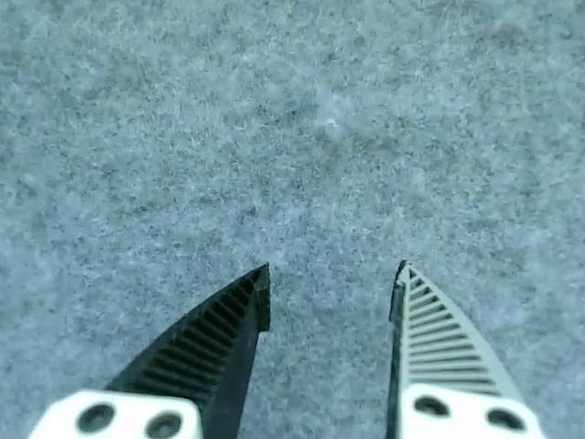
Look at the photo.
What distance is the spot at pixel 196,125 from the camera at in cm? about 14.5 centimeters
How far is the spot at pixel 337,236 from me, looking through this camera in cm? about 14.0 centimeters
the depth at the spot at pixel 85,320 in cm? about 14.1 centimeters
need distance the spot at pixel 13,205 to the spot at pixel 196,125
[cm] about 6.9 centimeters
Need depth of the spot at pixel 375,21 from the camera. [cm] about 14.4 centimeters
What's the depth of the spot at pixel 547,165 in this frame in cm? about 13.8 centimeters
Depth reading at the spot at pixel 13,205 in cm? about 14.4 centimeters
